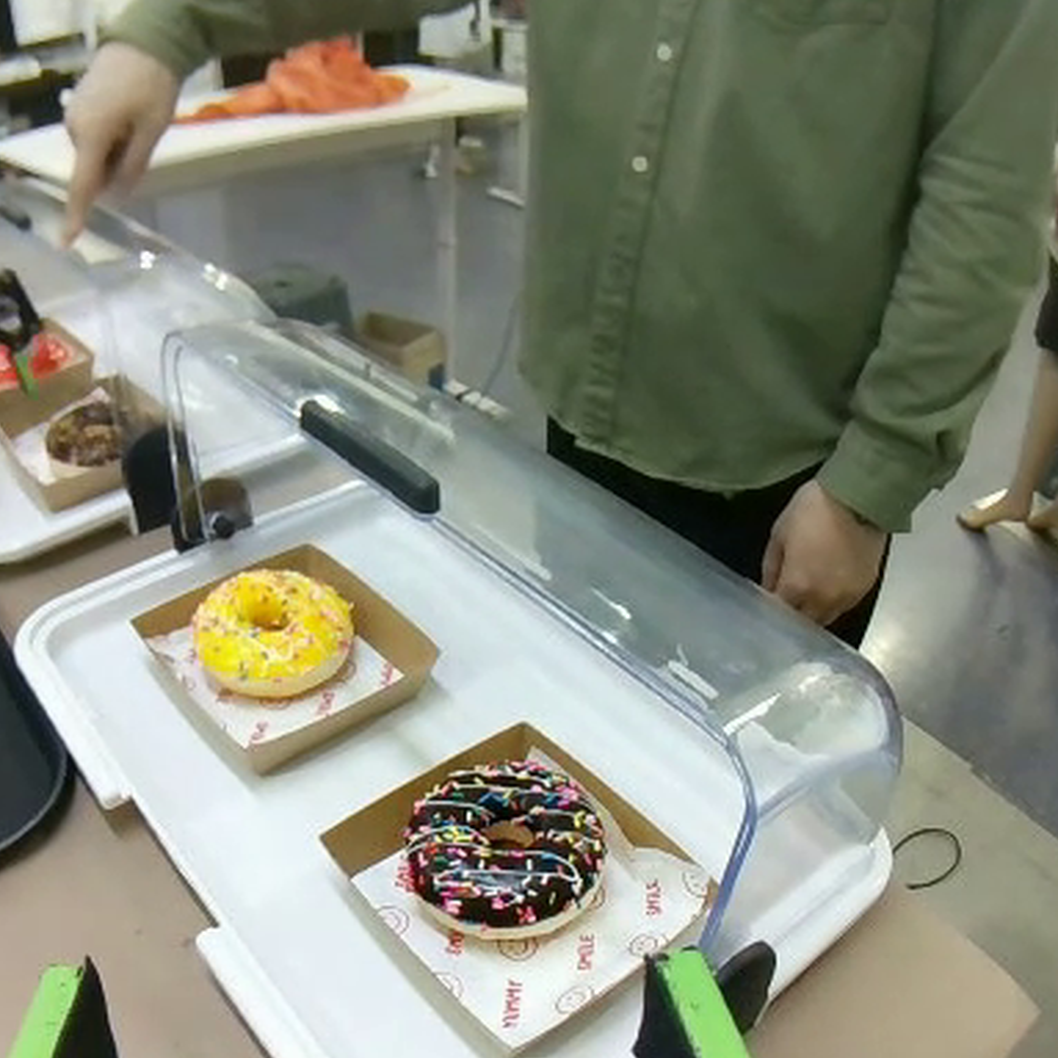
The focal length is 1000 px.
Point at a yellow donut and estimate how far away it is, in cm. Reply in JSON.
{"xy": [274, 631], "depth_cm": 57.3}
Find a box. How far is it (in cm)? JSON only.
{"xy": [520, 987], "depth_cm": 42.5}
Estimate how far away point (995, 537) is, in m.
1.95
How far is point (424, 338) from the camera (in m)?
2.43
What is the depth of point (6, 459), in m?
0.80
